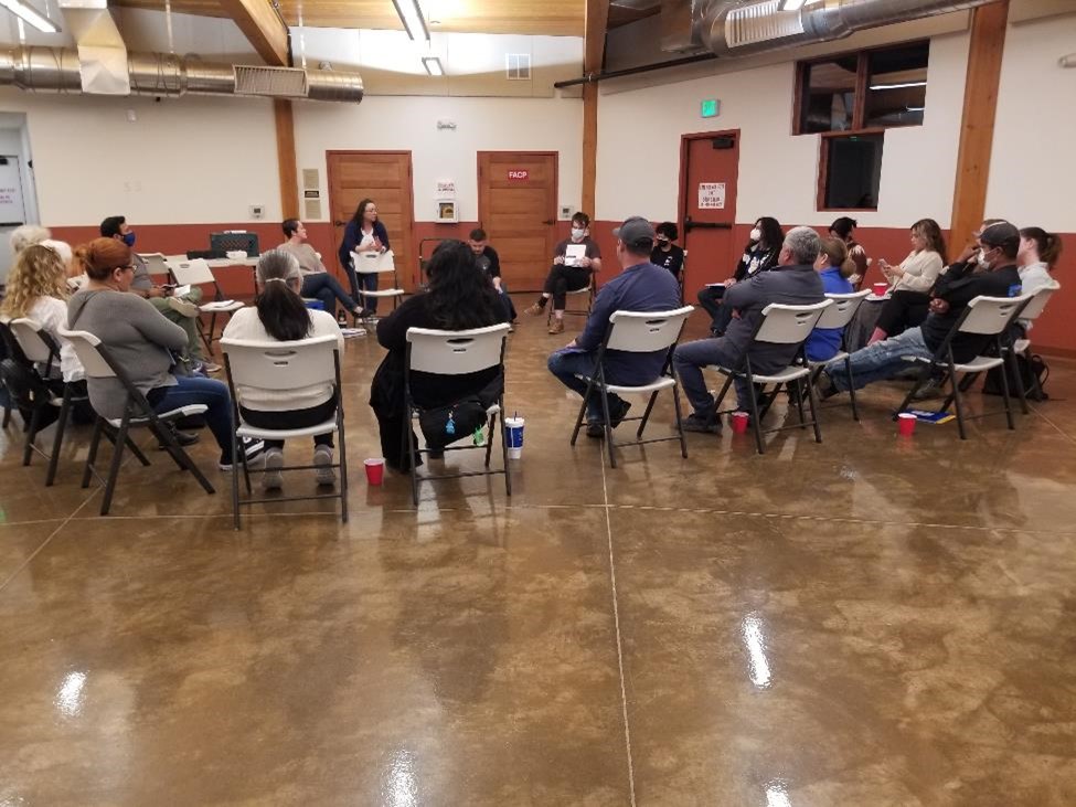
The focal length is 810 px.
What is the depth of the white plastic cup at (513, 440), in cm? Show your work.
Edge pixels: (514, 416), (517, 459)
Physical span ≈ 22.6 cm
Apparent span = √((517 - 514)² + (459 - 416)²) = 43 px
Depth = focal length × physical span / apparent span = 810 × 22.6 / 43 = 425.7 cm
